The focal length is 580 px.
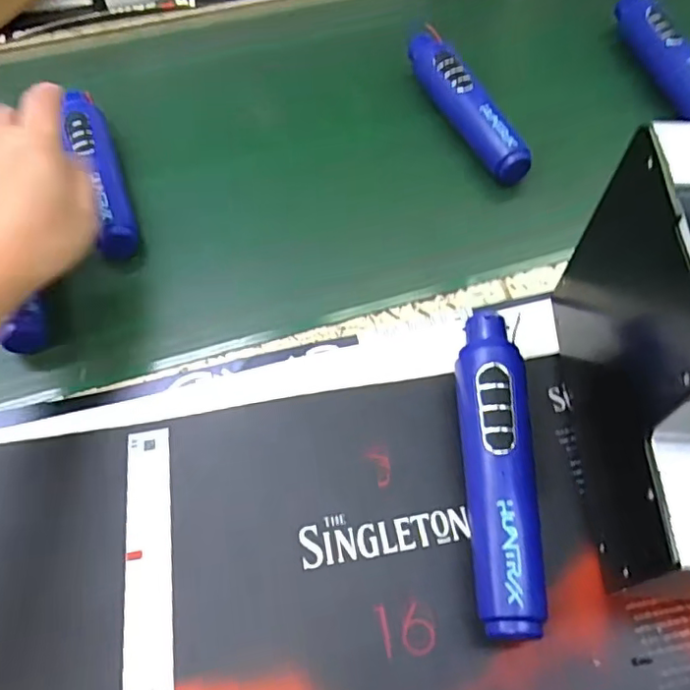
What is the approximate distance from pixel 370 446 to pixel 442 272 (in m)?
0.192

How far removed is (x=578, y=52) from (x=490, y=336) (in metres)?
0.508

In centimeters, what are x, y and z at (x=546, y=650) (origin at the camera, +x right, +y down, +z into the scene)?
(9.7, 14.7, 28.0)

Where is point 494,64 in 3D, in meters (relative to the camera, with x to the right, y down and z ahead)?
(0.185, -0.347, 0.718)

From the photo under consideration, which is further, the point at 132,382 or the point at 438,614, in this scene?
the point at 132,382

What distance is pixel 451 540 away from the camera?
312 millimetres

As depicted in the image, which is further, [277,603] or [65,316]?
[65,316]

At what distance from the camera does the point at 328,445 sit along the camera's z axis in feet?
1.112

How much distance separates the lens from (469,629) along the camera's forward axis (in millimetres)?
287

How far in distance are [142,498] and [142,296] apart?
6.90 inches

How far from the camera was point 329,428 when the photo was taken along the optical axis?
1.130ft

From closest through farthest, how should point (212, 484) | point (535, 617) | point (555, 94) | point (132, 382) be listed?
point (535, 617)
point (212, 484)
point (132, 382)
point (555, 94)

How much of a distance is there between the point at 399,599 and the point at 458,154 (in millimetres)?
341

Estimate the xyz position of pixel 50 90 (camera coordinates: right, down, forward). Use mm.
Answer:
(-193, -167, 382)

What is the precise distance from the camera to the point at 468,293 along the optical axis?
402 mm

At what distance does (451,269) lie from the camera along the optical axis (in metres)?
0.473

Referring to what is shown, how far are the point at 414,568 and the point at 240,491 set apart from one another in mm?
104

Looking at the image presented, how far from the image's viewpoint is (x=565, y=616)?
0.945 feet

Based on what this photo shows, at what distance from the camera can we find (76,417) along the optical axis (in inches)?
13.52

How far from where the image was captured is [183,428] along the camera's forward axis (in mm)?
347

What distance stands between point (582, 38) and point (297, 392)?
595 mm

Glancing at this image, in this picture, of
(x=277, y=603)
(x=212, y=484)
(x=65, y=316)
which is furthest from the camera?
(x=65, y=316)

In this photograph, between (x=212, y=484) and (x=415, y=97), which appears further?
(x=415, y=97)
